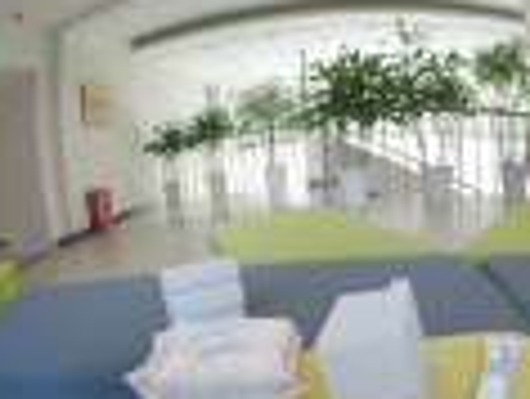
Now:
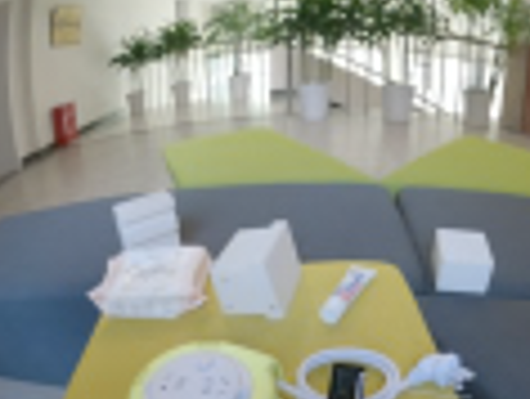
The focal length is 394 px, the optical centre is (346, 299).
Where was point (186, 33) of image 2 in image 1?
[218, 122]
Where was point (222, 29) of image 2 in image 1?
[253, 117]
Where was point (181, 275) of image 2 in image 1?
[265, 355]
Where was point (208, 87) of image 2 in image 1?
[244, 179]
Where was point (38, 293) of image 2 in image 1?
[62, 374]
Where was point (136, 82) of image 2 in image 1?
[172, 172]
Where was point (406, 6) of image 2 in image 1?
[435, 81]
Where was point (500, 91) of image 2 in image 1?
out of view
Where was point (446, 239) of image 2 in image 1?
out of view
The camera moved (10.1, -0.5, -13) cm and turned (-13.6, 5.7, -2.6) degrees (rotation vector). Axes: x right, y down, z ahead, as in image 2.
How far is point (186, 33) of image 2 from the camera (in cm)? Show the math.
Same point in image 1: (218, 122)
Lens distortion: too large to triangulate
Depth ≈ 436.3 cm
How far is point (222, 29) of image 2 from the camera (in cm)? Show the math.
Same point in image 1: (253, 117)
Lens distortion: too large to triangulate
Depth ≈ 452.1 cm
